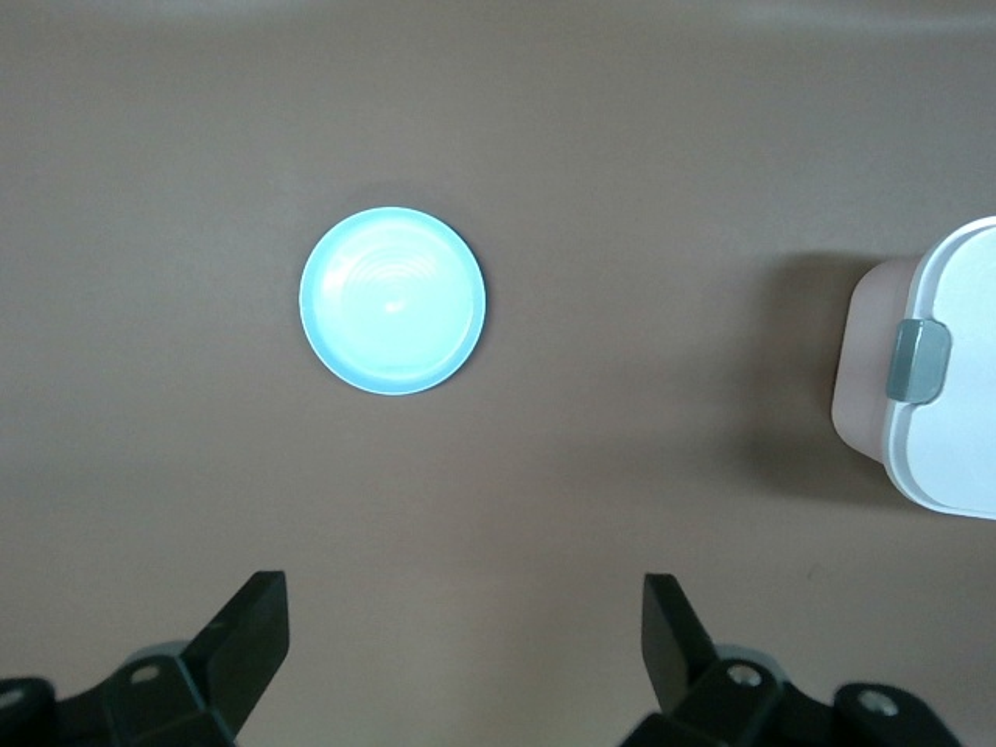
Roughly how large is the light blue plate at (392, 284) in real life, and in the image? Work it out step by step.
Real size ≈ 18.5 cm
Edge pixels: (392, 207), (392, 394)
Apparent size = 394 - 207 = 187 px
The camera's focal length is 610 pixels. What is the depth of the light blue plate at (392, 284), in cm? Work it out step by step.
Depth = focal length * real size / apparent size = 610 * 18.5 / 187 = 60.3 cm
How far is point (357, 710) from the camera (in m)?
0.671
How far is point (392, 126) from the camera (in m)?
0.597
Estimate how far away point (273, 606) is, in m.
0.143
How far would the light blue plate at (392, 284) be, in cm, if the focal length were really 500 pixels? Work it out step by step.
Depth = focal length * real size / apparent size = 500 * 18.5 / 187 = 49.5 cm
